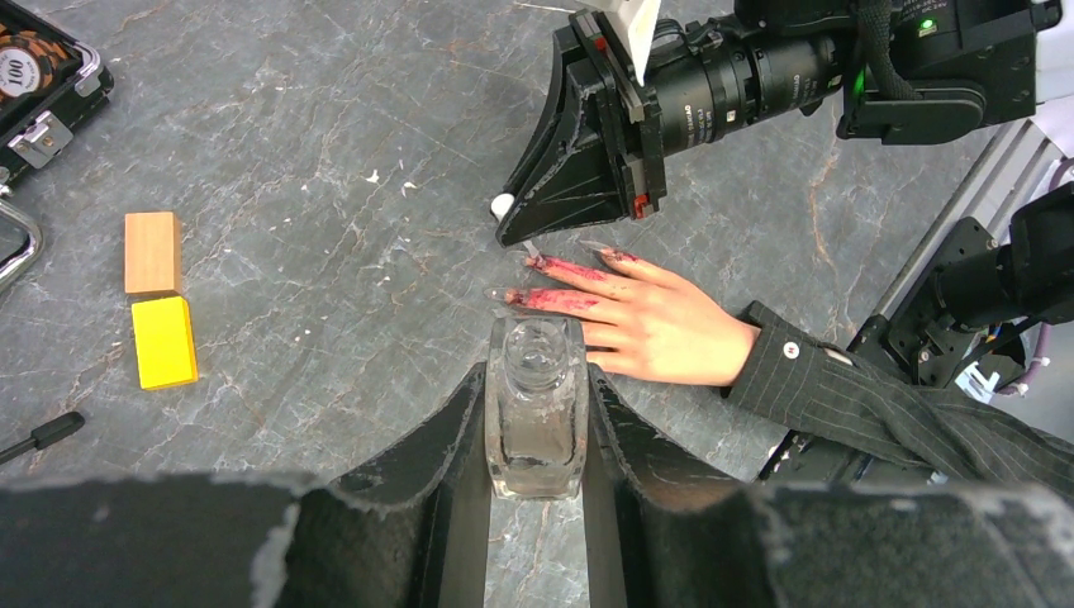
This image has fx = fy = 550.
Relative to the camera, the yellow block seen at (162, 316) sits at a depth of 31.2 centimetres.
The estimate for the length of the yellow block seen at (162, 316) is 5.1 centimetres.
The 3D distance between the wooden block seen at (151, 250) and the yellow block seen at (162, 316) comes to 4.1 centimetres.
